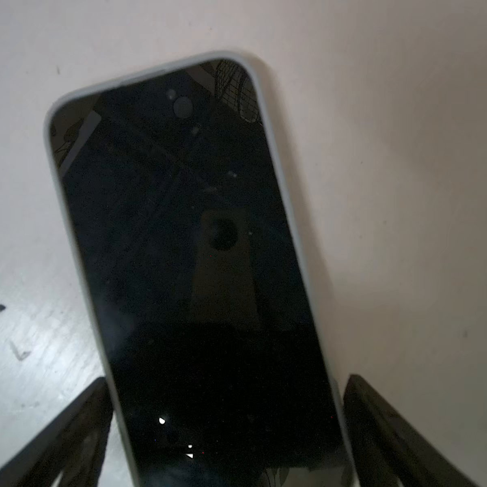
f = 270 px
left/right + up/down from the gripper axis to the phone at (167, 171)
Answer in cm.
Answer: Left: 1.9 cm, up: 6.4 cm
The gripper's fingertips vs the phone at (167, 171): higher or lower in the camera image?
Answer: Lower
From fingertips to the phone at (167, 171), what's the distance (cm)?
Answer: About 7.5 cm
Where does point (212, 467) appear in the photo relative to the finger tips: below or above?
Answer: Below
